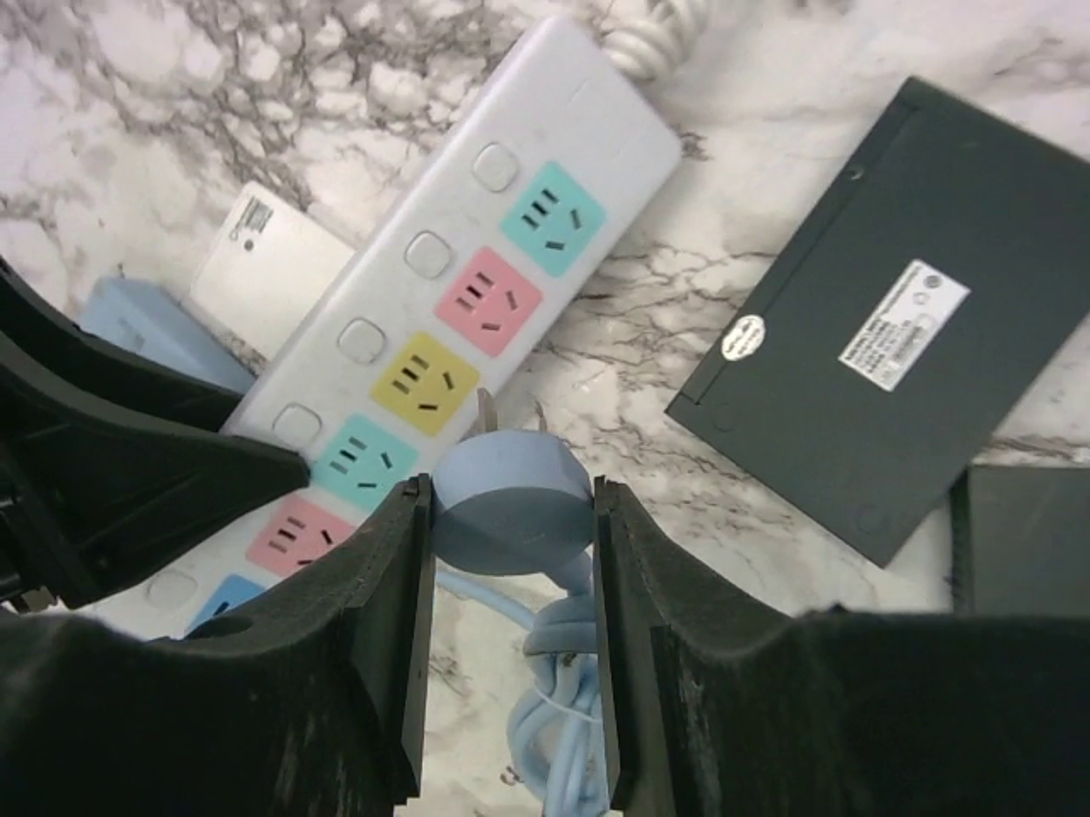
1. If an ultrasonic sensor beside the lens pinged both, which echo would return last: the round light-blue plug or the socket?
the socket
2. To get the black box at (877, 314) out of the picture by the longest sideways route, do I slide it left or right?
left
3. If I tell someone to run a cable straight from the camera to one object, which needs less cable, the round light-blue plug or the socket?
the round light-blue plug
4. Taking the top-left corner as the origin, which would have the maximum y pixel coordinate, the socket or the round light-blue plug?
the round light-blue plug
